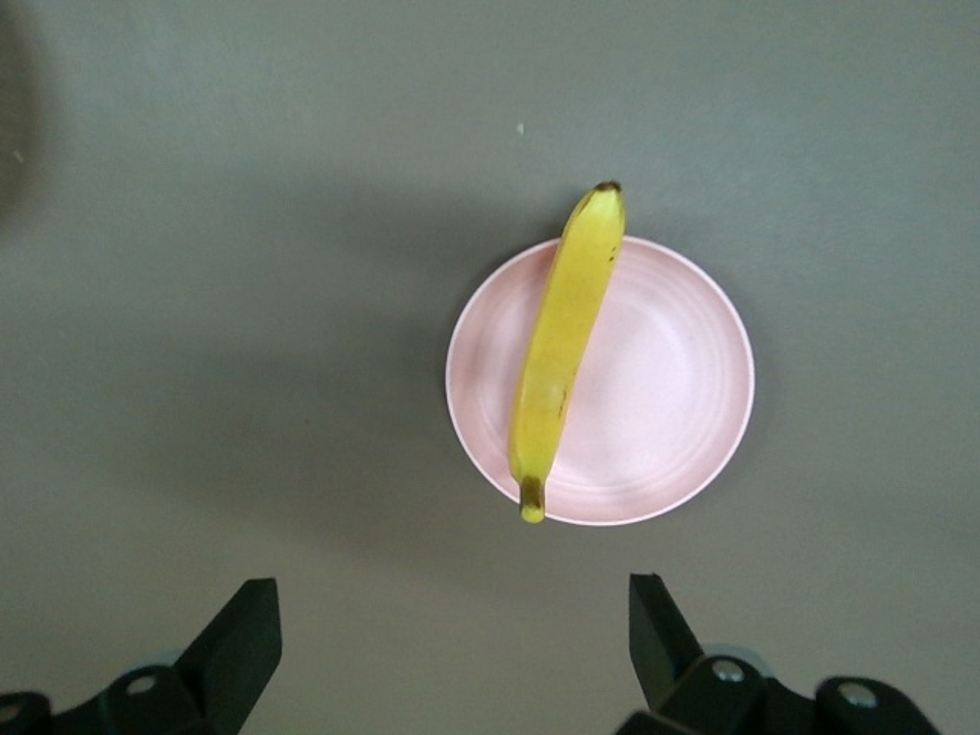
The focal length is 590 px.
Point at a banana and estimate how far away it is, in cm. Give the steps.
Location: (593, 233)
Opposite edges: (520, 487), (606, 182)
Size in pixels = sqrt((606 - 520)**2 + (487 - 182)**2) = 317 px
True size ~ 18.6 cm
Depth = focal length * true size / size in pixels = 590 * 18.6 / 317 = 34.6 cm
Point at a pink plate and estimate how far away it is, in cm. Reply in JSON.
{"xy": [665, 386], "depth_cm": 39.0}
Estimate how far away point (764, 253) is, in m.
0.366
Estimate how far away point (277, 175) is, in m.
0.405
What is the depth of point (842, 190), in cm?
34.9
